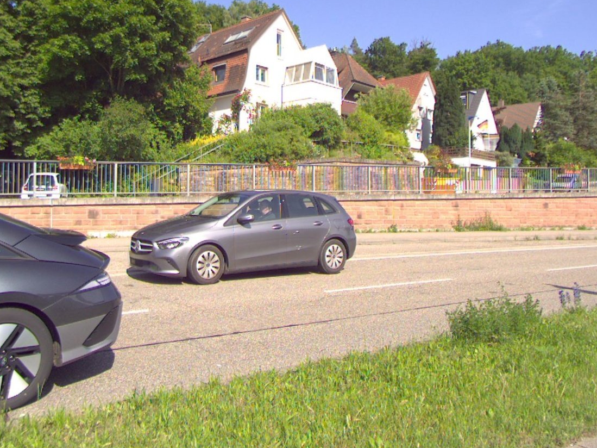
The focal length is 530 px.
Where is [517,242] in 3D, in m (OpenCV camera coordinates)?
(6.43, 0.50, 17.28)

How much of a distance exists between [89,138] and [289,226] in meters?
16.6

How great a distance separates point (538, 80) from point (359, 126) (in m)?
55.3

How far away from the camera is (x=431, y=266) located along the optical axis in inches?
447

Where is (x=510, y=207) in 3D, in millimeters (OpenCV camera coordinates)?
(8466, -662, 23280)

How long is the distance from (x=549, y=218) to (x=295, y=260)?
17.9m

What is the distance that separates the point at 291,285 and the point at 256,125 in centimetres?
1767

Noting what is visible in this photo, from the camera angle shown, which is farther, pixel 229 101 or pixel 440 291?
pixel 229 101

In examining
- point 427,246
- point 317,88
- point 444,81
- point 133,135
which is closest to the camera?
point 427,246

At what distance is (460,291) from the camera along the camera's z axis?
8661mm

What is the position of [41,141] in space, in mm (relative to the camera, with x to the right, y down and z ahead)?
(-13382, -4087, 26135)

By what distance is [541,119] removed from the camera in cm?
7582

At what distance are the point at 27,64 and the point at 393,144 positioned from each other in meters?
21.1

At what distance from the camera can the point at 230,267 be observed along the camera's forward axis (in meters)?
9.07

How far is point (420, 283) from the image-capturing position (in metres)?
9.28

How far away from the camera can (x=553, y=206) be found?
966 inches

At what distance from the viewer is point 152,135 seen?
27.5 meters

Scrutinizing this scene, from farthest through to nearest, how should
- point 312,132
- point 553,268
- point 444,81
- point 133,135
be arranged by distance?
point 444,81 → point 312,132 → point 133,135 → point 553,268

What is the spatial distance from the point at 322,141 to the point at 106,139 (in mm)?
10615

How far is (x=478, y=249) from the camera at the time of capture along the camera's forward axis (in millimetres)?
14841

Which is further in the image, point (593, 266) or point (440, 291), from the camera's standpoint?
point (593, 266)

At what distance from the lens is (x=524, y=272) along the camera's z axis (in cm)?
1093

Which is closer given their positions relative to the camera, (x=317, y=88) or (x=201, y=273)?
(x=201, y=273)
